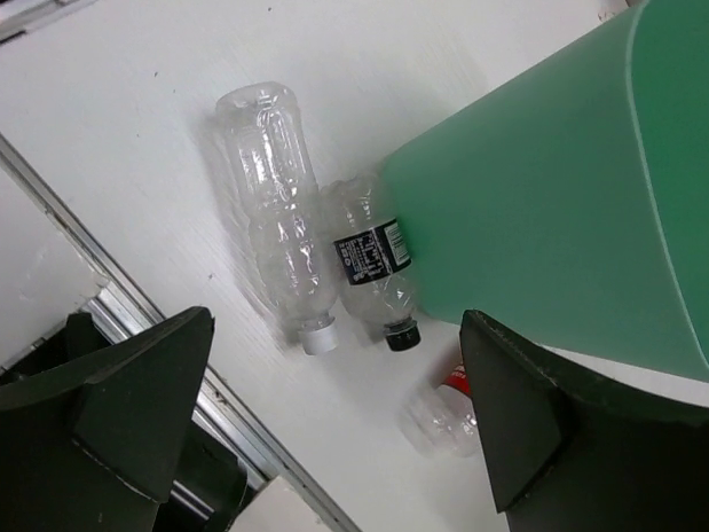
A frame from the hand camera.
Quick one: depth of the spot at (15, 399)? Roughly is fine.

roughly 7 cm

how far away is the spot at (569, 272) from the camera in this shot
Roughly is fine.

roughly 25 cm

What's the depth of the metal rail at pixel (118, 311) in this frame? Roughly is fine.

roughly 33 cm

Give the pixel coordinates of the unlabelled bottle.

(278, 223)

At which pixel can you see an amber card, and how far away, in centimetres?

I don't see any amber card in this image.

